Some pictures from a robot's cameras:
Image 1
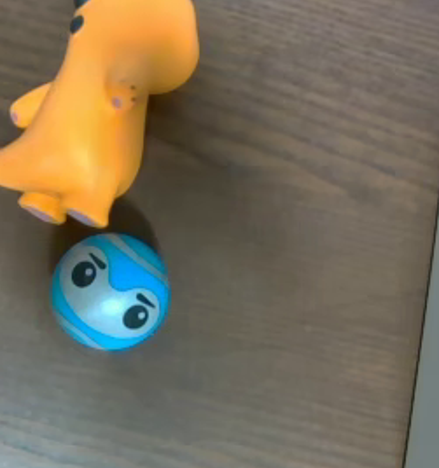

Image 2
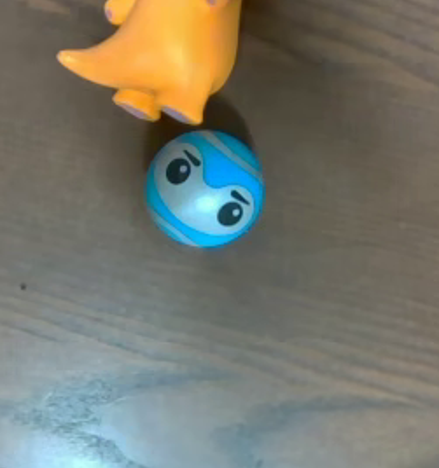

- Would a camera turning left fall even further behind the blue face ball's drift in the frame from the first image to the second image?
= yes
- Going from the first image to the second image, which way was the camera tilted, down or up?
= down
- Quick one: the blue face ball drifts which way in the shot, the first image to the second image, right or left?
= right
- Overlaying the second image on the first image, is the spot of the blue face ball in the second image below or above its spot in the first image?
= above
